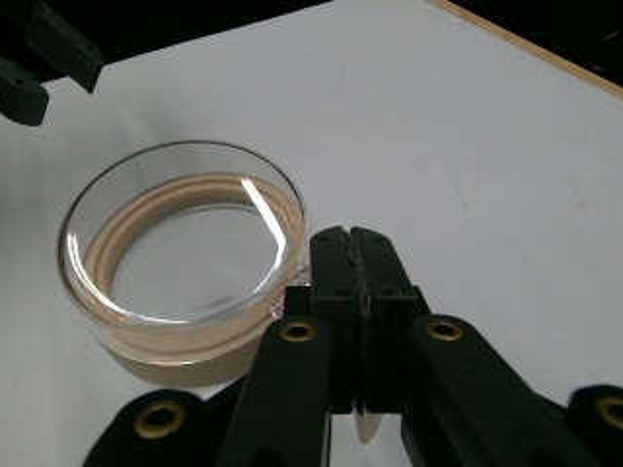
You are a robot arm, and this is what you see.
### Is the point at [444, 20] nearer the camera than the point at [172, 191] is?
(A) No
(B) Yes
A

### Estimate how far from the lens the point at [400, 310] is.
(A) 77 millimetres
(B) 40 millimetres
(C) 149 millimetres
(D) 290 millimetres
A

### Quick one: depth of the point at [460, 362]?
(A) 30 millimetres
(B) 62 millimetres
B

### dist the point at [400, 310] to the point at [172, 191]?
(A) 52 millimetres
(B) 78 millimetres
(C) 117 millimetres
C

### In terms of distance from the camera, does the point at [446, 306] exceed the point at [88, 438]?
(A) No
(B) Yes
B

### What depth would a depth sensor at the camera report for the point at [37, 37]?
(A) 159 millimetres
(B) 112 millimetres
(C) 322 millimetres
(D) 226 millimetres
D

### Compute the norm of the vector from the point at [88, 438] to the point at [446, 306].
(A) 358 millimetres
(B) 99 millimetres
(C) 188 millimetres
C

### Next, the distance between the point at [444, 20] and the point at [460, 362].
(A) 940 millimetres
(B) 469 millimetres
B

